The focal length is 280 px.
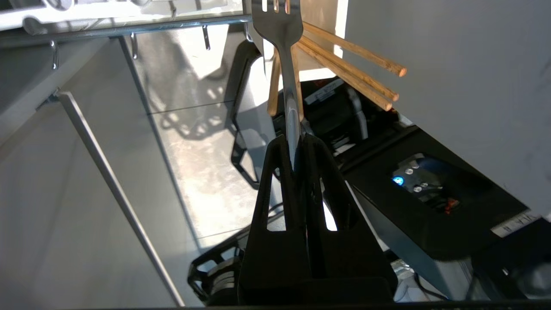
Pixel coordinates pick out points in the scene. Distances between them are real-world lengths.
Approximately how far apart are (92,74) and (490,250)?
631 mm

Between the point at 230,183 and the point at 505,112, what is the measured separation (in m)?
0.983

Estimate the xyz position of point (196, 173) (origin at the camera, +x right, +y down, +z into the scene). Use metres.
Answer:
(-0.288, 0.057, 1.034)

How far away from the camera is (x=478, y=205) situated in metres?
0.259

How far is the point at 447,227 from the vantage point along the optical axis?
0.853 feet

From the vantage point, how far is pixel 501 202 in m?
0.249

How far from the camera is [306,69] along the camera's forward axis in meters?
0.295

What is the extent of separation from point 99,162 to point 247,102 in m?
0.324

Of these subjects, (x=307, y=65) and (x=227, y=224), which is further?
(x=227, y=224)

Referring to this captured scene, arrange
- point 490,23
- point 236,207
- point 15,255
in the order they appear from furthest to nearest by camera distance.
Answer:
point 236,207
point 15,255
point 490,23

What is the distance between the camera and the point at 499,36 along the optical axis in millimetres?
164

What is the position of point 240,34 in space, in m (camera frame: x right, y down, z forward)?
(-0.099, -0.359, 0.814)

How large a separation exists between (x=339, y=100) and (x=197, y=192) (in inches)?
25.72

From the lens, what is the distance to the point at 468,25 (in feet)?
0.586

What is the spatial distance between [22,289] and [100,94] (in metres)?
0.379

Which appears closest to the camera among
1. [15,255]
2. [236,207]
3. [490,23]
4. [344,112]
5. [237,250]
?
[490,23]

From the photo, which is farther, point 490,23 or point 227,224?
point 227,224

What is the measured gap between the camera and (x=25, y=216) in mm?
279

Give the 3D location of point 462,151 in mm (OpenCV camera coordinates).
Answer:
(141, -5, 208)

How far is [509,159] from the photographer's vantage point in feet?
0.573

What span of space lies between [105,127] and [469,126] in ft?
1.847

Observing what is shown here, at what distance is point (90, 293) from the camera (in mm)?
368
